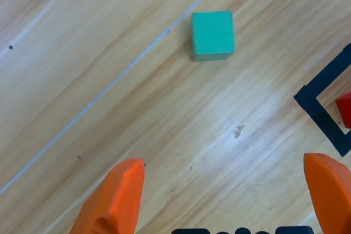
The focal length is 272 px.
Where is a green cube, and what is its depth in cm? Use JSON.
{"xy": [213, 34], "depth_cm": 26.7}
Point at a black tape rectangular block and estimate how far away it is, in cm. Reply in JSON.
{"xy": [318, 107], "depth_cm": 33.2}
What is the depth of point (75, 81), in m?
0.296
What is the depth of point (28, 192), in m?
0.309
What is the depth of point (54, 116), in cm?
29.9
